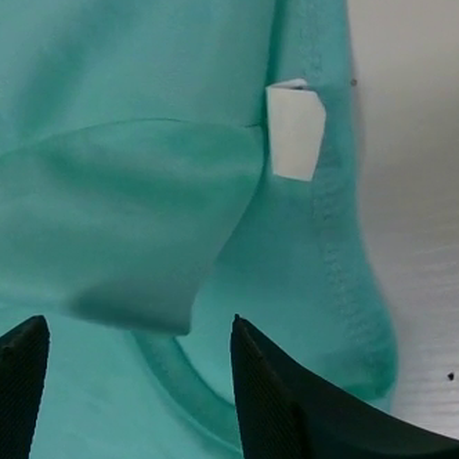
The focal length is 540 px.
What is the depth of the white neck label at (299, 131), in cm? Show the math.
True size ≈ 1.6 cm
Edge pixels: (268, 131), (324, 131)
Apparent size = 324 - 268 = 56 px
Depth = focal length * true size / apparent size = 540 * 1.6 / 56 = 15.4 cm
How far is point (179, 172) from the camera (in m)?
0.17
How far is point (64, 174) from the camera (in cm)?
18.5
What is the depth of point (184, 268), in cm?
16.6
